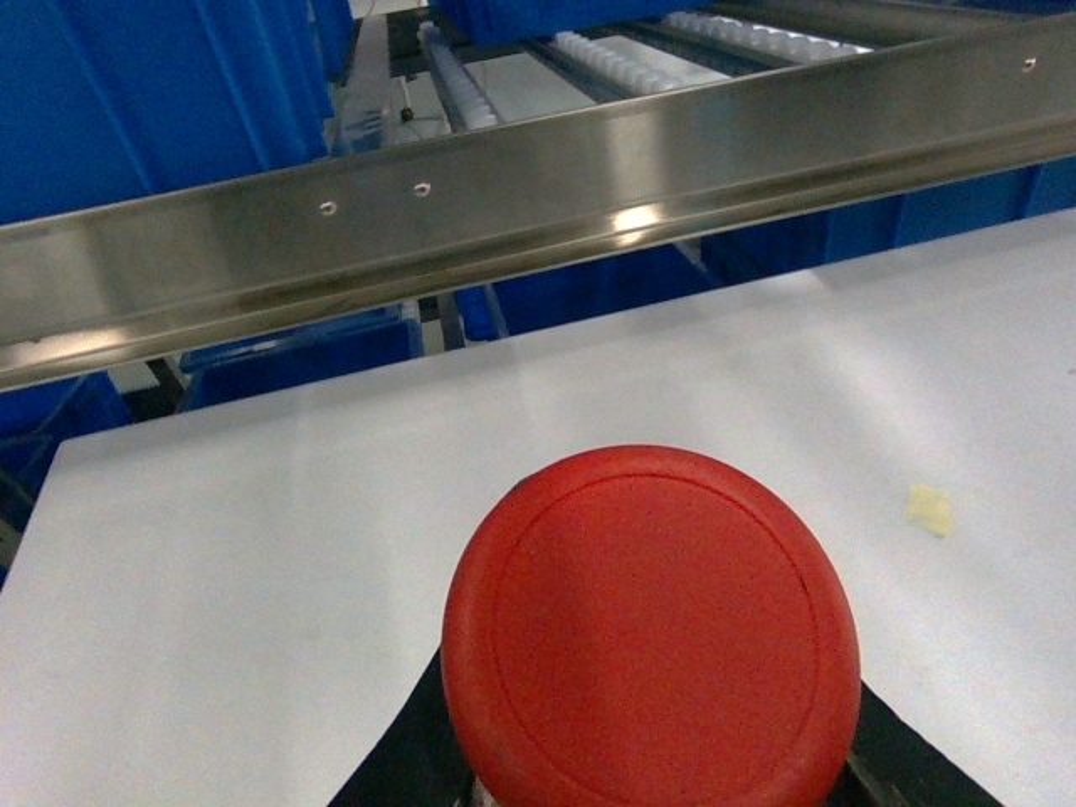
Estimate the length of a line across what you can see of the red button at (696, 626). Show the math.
Physical span: about 3.8 cm
Opposite edges: (443, 626), (853, 626)
Span in pixels = 853 - 443 = 410 px
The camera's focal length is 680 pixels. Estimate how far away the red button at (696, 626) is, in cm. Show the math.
Depth = focal length * physical span / span in pixels = 680 * 3.8 / 410 = 6.3 cm
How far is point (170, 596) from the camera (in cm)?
39.9
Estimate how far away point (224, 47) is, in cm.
35.1
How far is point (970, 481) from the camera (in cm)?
40.5
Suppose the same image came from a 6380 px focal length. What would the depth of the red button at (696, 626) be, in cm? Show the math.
Depth = focal length * physical span / span in pixels = 6380 * 3.8 / 410 = 59.1 cm
